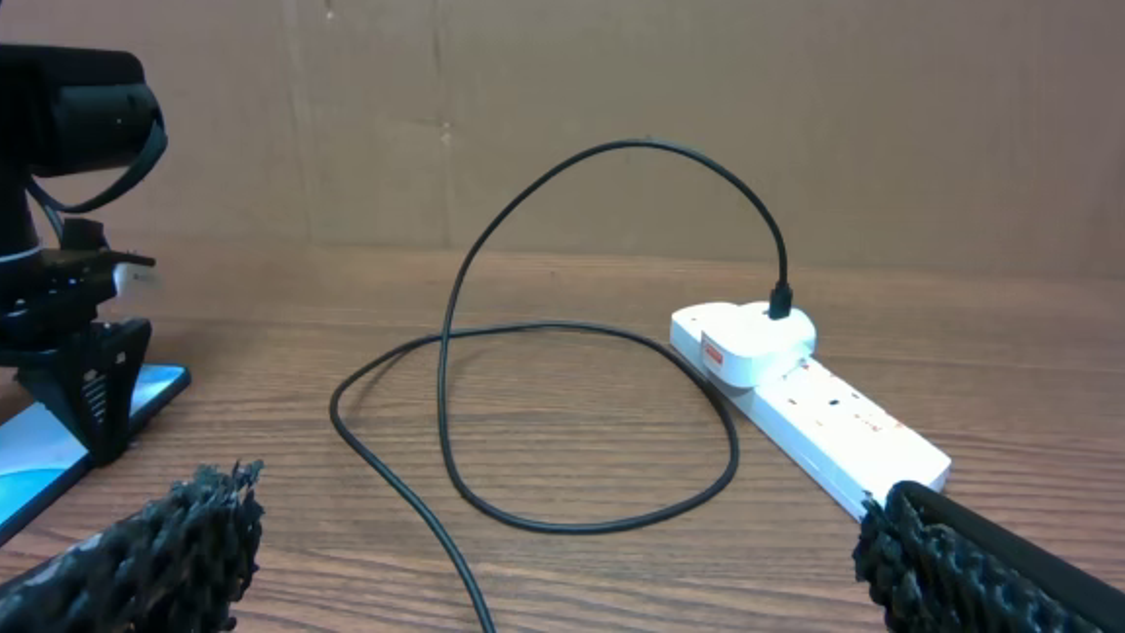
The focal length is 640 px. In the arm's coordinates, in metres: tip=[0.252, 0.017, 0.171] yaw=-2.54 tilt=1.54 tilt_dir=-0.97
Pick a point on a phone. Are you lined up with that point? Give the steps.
Phone: at (36, 458)
Spot straight below the gripper: below the picture
Gap right in the picture ≈ -0.300 m
Gap up in the picture ≈ 0.199 m
Picture right, in the arm's axes = (cos(yaw), sin(yaw)) = (cos(-2.54), sin(-2.54)) = (-0.824, -0.566)
Picture up, in the arm's axes = (-sin(yaw), cos(yaw)) = (0.566, -0.824)
Move = gap right * picture right + gap up * picture up = -0.300 * (-0.824, -0.566) + 0.199 * (0.566, -0.824) = (0.360, 0.006) m
New position = tip + move = (0.252, 0.017) + (0.360, 0.006) = (0.612, 0.023) m
Distance to move = sqrt(0.360^2 + 0.006^2) = 0.360 m
Lined up (within 0.02 m)? 0.360 >= 0.02, so no
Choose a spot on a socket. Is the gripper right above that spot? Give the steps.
Socket: at (844, 417)
Spot straight below the gripper: below the picture
Gap right in the picture ≈ 0.157 m
Gap up in the picture ≈ 0.223 m
Picture right, in the arm's axes = (cos(yaw), sin(yaw)) = (cos(-2.54), sin(-2.54)) = (-0.824, -0.566)
Picture up, in the arm's axes = (-sin(yaw), cos(yaw)) = (0.566, -0.824)
Move = gap right * picture right + gap up * picture up = 0.157 * (-0.824, -0.566) + 0.223 * (0.566, -0.824) = (-0.003, -0.273) m
New position = tip + move = (0.252, 0.017) + (-0.003, -0.273) = (0.249, -0.256) m
Distance to move = sqrt((-0.003)^2 + (-0.273)^2) = 0.273 m
Lined up (within 0.02 m)? 0.273 >= 0.02, so no
